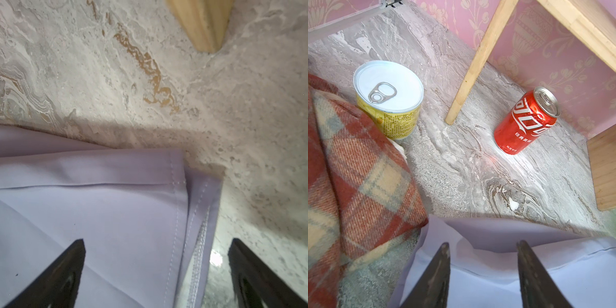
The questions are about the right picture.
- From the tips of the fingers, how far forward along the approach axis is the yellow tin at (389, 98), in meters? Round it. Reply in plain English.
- Projected onto the approach axis, the distance from the fingertips to the yellow tin at (389, 98) comes to 0.14 m.
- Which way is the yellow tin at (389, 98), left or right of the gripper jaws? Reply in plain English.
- With the gripper as reference, the yellow tin at (389, 98) sits to the left.
